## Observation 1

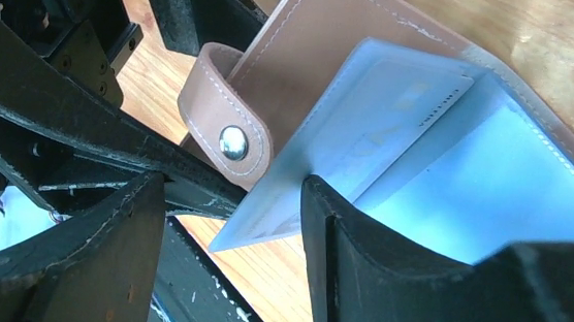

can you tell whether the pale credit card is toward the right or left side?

right

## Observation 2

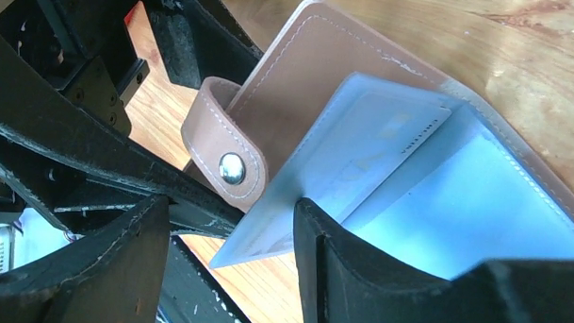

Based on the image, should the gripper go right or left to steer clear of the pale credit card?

left

